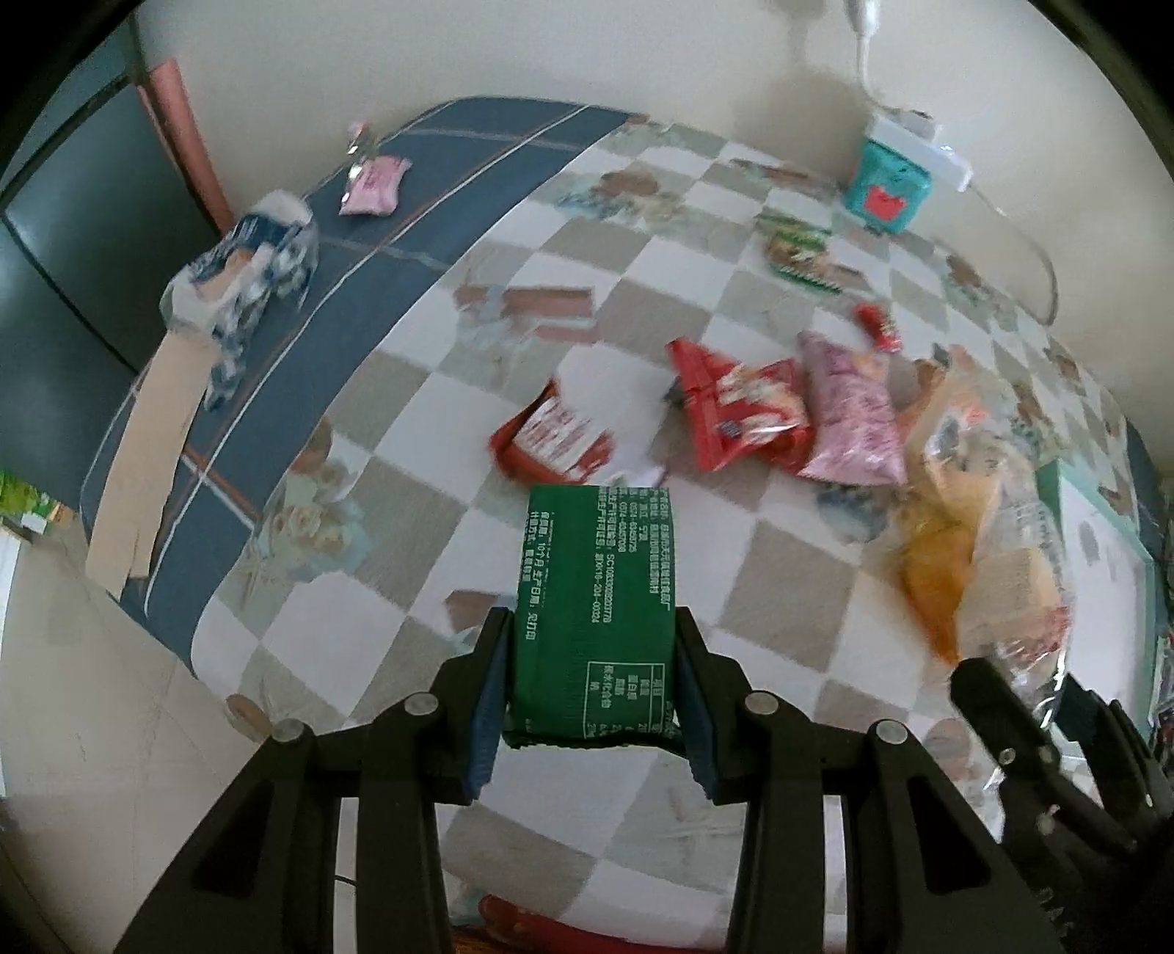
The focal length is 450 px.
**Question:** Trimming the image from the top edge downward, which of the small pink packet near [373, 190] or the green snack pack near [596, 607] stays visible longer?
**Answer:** the green snack pack

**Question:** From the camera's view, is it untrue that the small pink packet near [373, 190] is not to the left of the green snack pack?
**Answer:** yes

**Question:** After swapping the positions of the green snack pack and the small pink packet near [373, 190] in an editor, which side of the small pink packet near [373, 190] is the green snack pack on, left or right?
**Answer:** left

